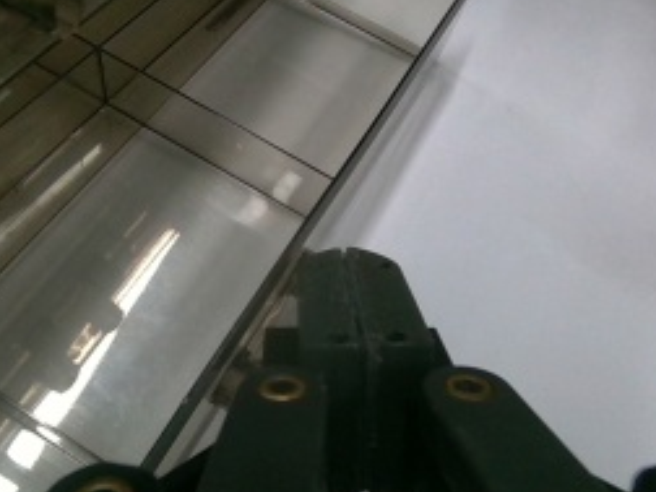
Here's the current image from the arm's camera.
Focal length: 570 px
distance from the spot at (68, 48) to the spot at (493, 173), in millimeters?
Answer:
Straight line: 124mm.
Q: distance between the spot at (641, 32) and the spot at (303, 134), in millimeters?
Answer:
Looks like 145mm.
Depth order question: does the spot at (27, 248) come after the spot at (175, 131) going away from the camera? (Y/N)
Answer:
N
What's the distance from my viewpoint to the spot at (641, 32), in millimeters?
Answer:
Roughly 218mm from the viewpoint.
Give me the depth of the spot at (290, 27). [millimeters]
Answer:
Close to 179mm.
